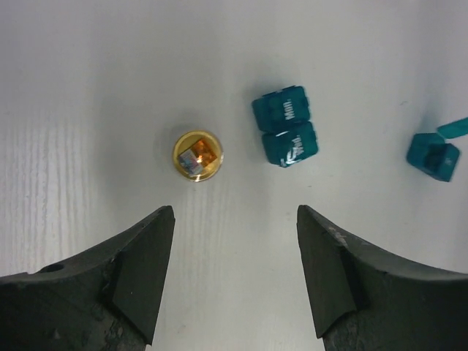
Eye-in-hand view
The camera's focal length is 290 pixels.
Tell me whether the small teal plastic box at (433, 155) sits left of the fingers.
Nope.
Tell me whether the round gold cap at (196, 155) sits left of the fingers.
Yep.
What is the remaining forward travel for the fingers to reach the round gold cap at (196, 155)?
About 60 mm.
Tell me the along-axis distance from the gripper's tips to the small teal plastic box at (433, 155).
About 130 mm.
